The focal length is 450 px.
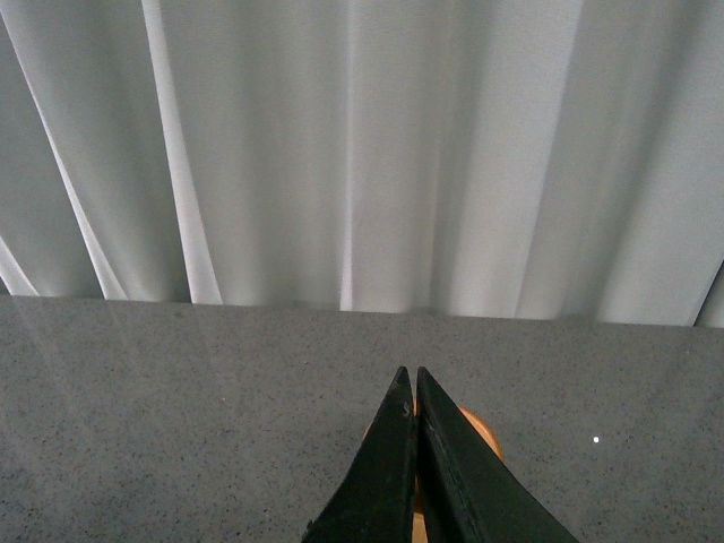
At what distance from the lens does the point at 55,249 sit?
0.593 meters

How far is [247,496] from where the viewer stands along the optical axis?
0.373 metres

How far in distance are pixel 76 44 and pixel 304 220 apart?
289 mm

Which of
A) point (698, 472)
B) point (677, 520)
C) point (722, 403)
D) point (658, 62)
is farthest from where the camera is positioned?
point (722, 403)

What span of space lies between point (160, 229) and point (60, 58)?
207 mm

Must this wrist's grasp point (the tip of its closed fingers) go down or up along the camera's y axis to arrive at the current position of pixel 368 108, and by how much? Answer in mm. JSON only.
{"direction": "up", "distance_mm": 189}

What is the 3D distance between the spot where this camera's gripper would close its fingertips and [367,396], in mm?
380

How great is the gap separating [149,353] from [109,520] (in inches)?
8.04

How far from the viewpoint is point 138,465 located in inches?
15.71

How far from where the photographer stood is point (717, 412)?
0.448 meters

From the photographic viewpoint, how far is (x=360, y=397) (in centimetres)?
46.5

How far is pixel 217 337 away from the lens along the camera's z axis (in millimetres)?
548

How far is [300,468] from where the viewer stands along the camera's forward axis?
395 millimetres

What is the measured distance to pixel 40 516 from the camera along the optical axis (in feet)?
1.182

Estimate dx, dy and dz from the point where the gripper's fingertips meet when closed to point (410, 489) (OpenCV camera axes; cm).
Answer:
(-0.1, 0.9, -3.4)

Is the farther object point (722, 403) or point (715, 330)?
point (715, 330)

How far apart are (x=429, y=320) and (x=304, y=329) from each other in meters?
0.158

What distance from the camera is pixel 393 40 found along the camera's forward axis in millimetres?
410

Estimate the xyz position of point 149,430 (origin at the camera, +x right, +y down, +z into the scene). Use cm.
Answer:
(-20.5, 14.8, 43.1)

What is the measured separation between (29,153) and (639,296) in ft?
2.490

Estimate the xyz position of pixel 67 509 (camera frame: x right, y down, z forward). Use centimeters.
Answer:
(-24.1, 19.0, 36.5)

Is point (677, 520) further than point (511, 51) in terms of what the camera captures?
No

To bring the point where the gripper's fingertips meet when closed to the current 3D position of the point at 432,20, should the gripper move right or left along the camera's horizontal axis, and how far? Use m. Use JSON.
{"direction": "right", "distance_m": 0.057}

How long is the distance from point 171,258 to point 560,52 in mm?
504

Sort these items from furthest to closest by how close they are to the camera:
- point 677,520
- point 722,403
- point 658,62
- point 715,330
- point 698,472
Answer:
point 715,330, point 722,403, point 658,62, point 698,472, point 677,520

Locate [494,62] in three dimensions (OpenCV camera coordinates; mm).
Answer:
(126, -204, 425)

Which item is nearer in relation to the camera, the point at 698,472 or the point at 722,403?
the point at 698,472
